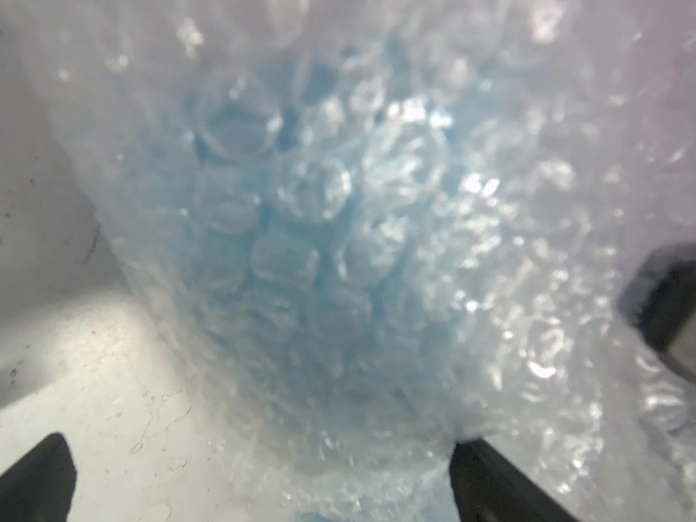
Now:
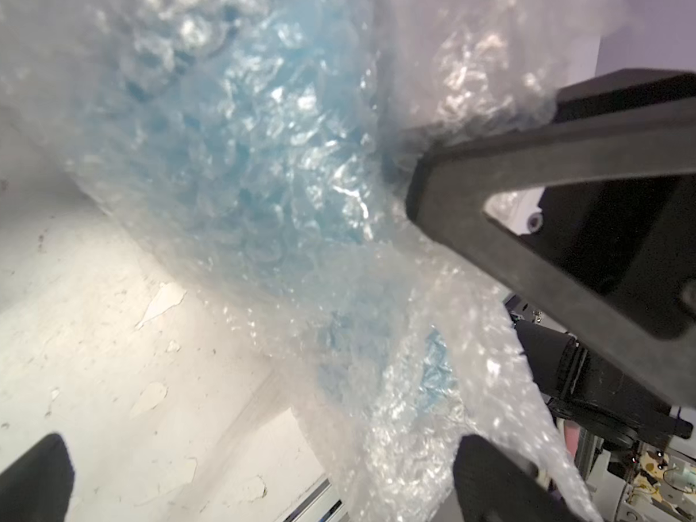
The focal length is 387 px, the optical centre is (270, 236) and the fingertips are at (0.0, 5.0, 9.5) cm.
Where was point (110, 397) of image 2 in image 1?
out of view
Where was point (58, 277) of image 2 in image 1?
[37, 412]
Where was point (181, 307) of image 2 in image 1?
[189, 418]
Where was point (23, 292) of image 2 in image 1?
out of view
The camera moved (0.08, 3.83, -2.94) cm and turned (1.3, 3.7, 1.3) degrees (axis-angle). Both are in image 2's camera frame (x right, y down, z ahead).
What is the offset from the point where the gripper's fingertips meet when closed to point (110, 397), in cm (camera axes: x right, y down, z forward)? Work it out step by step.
Match in image 1: out of view, so can't triangulate
Depth ≈ 15.6 cm
Right of the camera ≈ -6.5 cm
Down from the camera ≈ 6.1 cm
From the fingertips = (right, down, depth) - fingertips = (-6.5, 6.1, 15.6) - (0.0, 5.0, 9.5) = (-6.5, 1.1, 6.1) cm
Is that point where the fingertips would close? no
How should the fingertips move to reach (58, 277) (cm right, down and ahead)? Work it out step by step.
Match in image 1: (37, 412)
Lens distortion: small
With the camera's turn undone = (37, 412) rotated by (-1.3, -3.7, -1.3) degrees = (3, 436)
Disparity in y = 436 - 277 = 159 px
Pixels from centre = 436 - 236 = 200 px
Depth = (focal length × move down - pixels from centre × move ahead) / disparity = (387 × 3.83 - 200 × (-2.94)) / 159 = (1482.21 - (-588)) / 159 = 2070.21 / 159 = 13.0 cm
Right of the camera = (x - centre x) × depth / focal length = (58 - 270) × 13.0 / 387 = -7.1 cm
Down from the camera = (y - centre y) × depth / focal length = (277 - 236) × 13.0 / 387 = 1.4 cm
From the fingertips = (right, down, depth) - fingertips = (-7.1, 1.4, 13.0) - (0.0, 5.0, 9.5) = (-7.1, -3.6, 3.5) cm
Is that point where the fingertips would close? no
